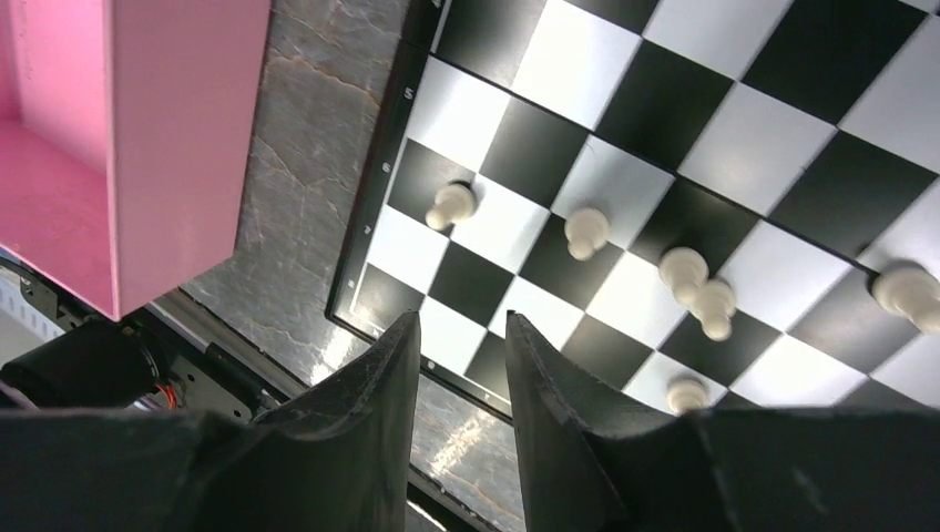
Q: From the camera's view, to reach the white pawn at (585, 226), which way must the pink tray at (129, 72) travel horizontally?
A: right
Q: Would moving right or moving left take the gripper toward the cream-white pawn at (906, 290)?
A: right
Q: Would advancing the gripper 10 cm along its pointing direction leave the fingertips short of the point level with the pink tray at (129, 72)? (yes/no)
A: No
Q: vertically in the picture, does the cream-white pawn at (906, 290) go down or up to reach the pink tray at (129, 72)?
A: up
